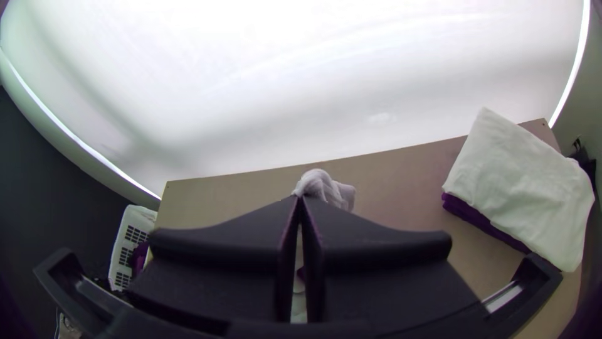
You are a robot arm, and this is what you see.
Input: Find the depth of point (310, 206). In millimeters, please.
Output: 80 mm
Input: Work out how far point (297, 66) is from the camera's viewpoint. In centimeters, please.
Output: 35.4 cm
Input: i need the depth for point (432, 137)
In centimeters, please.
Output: 46.2 cm
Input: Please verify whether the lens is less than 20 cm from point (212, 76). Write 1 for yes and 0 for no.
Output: 0
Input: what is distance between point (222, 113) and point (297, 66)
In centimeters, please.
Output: 20.8 cm
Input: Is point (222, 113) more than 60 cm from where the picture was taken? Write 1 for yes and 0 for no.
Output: 0
